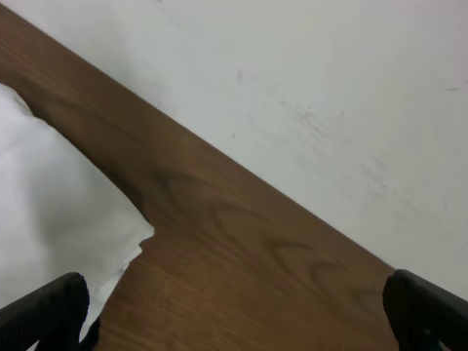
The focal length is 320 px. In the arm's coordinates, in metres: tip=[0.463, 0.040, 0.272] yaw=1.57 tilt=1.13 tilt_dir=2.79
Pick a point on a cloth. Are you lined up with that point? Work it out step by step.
Cloth: pixel (30, 218)
Spot straight below the gripper: (53, 341)
Gap right in the image ≈ -0.053 m
Gap up in the image ≈ 0.077 m
Image right, in the arm's axes = (cos(yaw), sin(yaw)) = (cos(1.57), sin(1.57)) = (0.001, 1.000)
Image up, in the arm's axes = (-sin(yaw), cos(yaw)) = (-1.000, 0.001)
Move = gap right · image right + gap up · image up = -0.053 · (0.001, 1.000) + 0.077 · (-1.000, 0.001) = (-0.077, -0.053) m
Target = tip + move = (0.463, 0.040) + (-0.077, -0.053) = (0.386, -0.013) m
Length of the move = √((-0.077)² + (-0.053)²) = 0.093 m
Lined up (within 0.02 m)? 0.093 ≥ 0.02, so no
